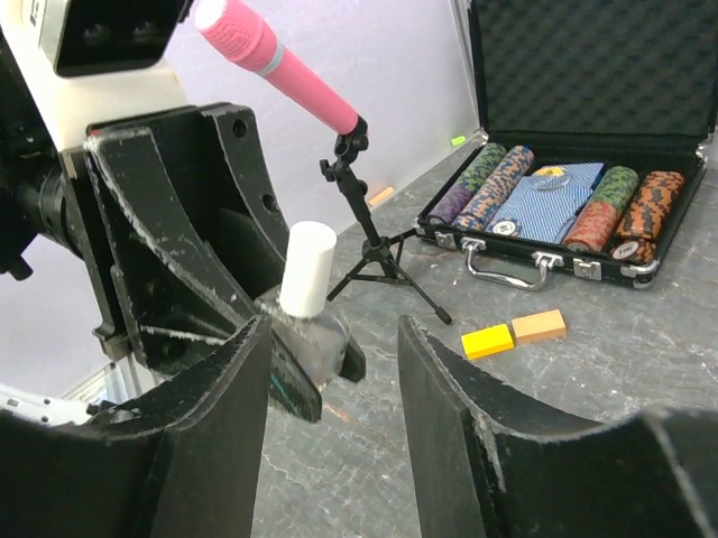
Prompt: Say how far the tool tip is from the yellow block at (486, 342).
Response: 40.7 cm

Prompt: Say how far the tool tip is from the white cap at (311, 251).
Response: 2.5 cm

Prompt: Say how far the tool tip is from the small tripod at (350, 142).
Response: 41.3 cm

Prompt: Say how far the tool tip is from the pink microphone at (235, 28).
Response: 32.1 cm

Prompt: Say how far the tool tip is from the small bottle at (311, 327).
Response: 2.7 cm

